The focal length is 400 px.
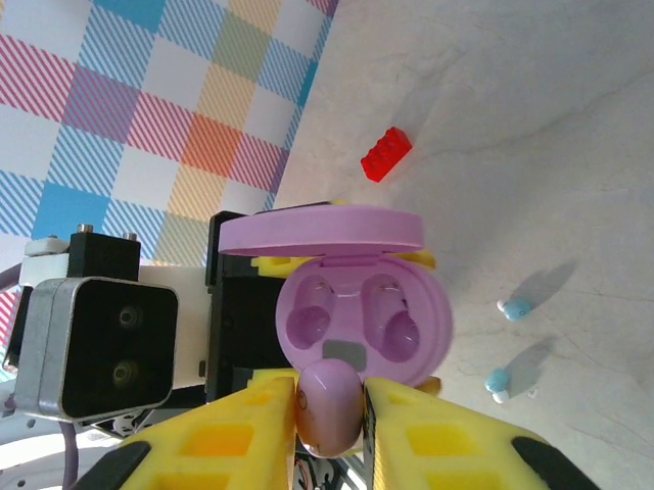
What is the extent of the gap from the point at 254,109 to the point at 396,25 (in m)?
0.29

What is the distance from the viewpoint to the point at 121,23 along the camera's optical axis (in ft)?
1.91

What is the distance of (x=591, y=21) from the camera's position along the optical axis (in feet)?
1.12

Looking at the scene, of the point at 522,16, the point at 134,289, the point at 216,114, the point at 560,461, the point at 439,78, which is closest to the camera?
the point at 560,461

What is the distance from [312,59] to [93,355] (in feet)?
2.46

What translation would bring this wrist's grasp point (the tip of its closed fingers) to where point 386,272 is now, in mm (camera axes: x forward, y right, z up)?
(23, 17, 28)

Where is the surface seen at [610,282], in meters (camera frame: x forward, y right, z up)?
(0.290, 0.210, -0.026)

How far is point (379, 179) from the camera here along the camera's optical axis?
0.51 meters

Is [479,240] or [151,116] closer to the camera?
[479,240]

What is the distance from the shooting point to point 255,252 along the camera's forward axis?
0.11m

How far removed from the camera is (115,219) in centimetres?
64.4

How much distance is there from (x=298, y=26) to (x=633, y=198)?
2.077ft

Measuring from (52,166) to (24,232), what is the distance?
10.5 centimetres

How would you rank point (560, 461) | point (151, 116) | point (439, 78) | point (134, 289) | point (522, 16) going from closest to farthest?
point (560, 461) → point (134, 289) → point (522, 16) → point (439, 78) → point (151, 116)

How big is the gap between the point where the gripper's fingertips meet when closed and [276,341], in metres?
0.08

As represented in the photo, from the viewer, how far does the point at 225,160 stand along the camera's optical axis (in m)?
0.72

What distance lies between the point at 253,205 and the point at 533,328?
0.56 metres

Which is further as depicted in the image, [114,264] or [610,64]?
[610,64]

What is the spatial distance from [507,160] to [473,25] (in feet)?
0.59

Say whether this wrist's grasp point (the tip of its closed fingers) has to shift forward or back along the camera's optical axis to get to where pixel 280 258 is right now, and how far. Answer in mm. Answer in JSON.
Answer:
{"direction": "forward", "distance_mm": 54}

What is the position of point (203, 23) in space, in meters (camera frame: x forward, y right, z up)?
(0.643, -0.191, 0.360)

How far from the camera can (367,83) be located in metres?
0.58

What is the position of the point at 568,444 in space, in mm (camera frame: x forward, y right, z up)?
(290, 180, -145)

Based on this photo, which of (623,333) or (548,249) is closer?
(623,333)

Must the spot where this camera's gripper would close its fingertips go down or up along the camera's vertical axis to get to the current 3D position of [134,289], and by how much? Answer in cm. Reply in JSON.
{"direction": "up", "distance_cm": 2.1}

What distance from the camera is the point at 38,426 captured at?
273 mm

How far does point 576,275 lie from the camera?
309mm
